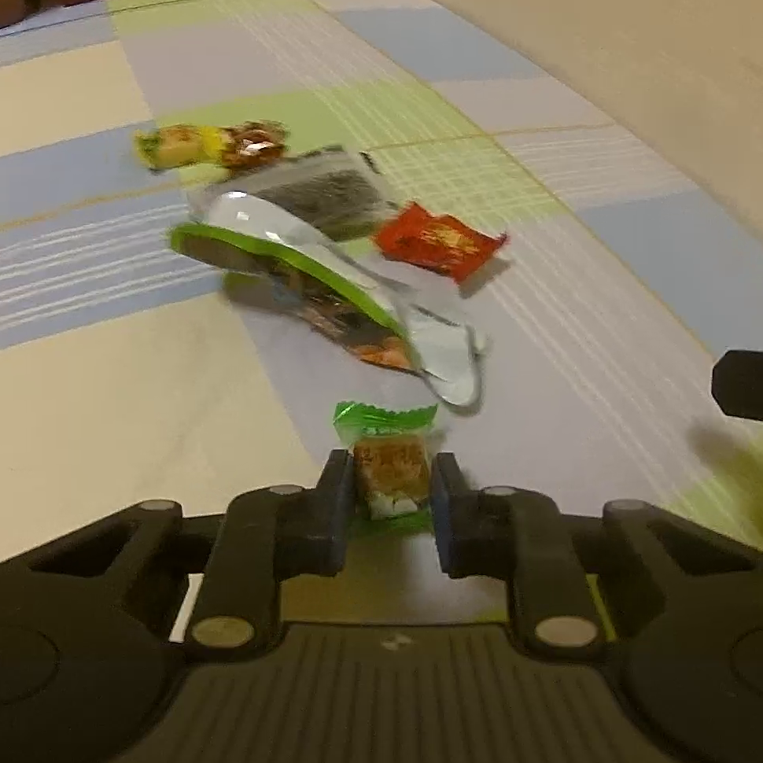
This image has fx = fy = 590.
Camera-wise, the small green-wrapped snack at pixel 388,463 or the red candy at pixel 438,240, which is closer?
The closer one is the small green-wrapped snack.

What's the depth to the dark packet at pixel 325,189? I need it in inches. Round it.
About 9 in from the camera.

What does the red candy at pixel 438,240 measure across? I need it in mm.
That'd be about 25 mm.

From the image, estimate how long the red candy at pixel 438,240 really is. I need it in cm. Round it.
About 5 cm.

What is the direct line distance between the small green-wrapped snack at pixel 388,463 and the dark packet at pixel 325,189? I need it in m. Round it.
The distance is about 0.13 m.

